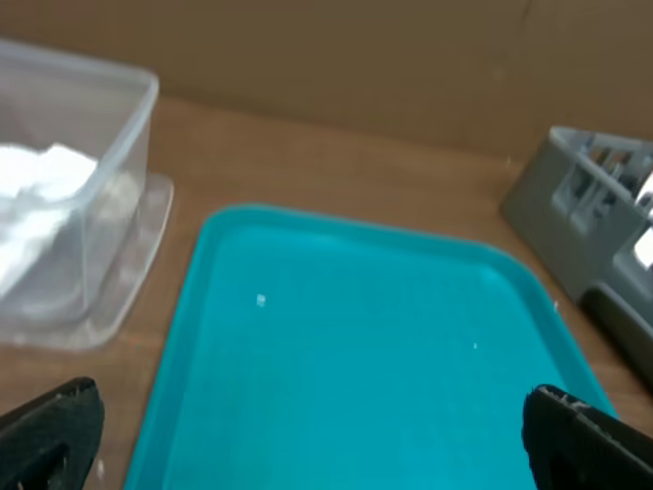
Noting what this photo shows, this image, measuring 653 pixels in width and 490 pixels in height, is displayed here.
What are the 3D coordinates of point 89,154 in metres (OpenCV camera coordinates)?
(-0.207, -0.079, 0.378)

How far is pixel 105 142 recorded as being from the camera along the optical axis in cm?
36.8

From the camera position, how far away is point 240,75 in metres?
0.552

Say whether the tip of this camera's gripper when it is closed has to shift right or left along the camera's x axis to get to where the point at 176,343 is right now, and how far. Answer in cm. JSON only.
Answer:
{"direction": "left", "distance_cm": 8.9}

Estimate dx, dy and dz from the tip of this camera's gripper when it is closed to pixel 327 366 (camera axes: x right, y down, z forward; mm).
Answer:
(3, 47, 199)

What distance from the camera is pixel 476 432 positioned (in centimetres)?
28.2

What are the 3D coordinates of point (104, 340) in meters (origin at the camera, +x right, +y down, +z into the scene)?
(-0.137, 0.059, 0.268)

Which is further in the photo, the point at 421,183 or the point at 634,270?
the point at 421,183

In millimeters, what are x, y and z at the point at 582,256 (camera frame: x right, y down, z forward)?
(244, 11, 423)

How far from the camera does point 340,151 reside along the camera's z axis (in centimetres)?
55.1

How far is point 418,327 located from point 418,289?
0.045 metres

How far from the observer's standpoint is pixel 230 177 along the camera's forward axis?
0.449m

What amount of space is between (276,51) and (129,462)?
470 millimetres

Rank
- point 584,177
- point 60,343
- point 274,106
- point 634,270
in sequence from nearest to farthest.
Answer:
point 60,343
point 634,270
point 584,177
point 274,106

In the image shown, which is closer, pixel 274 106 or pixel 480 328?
pixel 480 328

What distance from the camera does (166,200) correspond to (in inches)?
14.99

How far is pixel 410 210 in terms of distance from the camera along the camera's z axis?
1.581 ft

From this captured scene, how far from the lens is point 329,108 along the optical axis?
1.937 feet

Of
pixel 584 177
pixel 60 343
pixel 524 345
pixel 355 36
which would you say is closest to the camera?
pixel 60 343

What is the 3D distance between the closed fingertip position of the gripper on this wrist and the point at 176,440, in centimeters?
17.3

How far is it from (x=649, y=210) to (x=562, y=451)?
0.444 metres

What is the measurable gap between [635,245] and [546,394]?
0.380 m

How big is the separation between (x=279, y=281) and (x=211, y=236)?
0.220 ft

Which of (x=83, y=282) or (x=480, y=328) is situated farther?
(x=480, y=328)

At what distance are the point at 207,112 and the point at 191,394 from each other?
39.6 centimetres

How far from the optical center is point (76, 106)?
0.348m

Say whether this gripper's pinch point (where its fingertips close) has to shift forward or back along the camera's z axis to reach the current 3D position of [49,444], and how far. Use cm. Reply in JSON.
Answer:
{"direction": "back", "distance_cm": 2.0}
